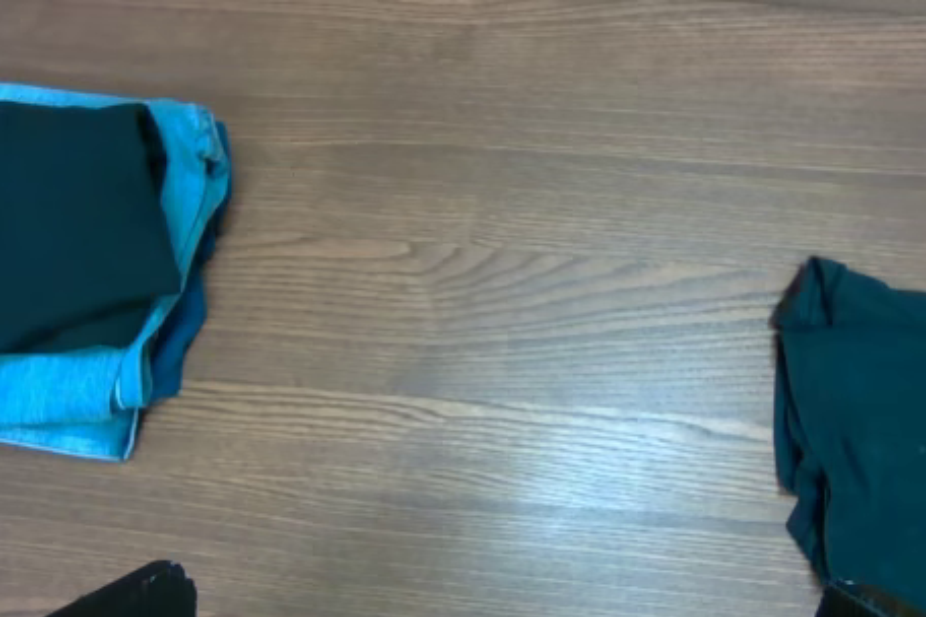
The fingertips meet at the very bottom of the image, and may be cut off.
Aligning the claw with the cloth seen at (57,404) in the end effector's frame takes 29.2 centimeters left and 13.6 centimeters down.
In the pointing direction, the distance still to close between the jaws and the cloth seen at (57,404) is 29.7 centimeters.
